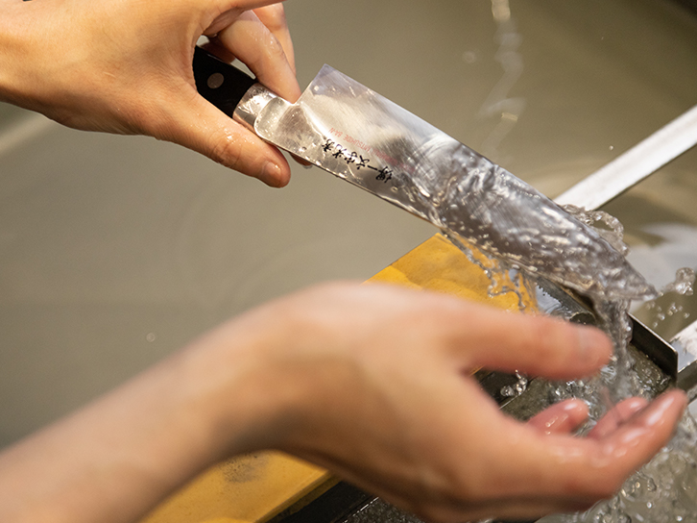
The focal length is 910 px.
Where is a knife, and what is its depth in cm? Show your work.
Location: (423, 174)
Endpoints: (197, 59), (654, 293)
Size in the image = sqrt((654 - 197)**2 + (293 - 59)**2) = 513 px
Physical size ~ 22.6 cm
Depth = focal length * physical size / size in the image = 910 * 22.6 / 513 = 40.1 cm
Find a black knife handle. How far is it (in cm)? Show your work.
Location: (220, 81)
Endpoints: (194, 56), (239, 101)
Size in the image = sqrt((239 - 194)**2 + (101 - 56)**2) = 64 px
Physical size ~ 3.0 cm
Depth = focal length * physical size / size in the image = 910 * 3.0 / 64 = 42.7 cm
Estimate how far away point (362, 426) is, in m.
0.279
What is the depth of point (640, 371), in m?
0.407
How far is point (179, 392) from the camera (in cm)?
27.5
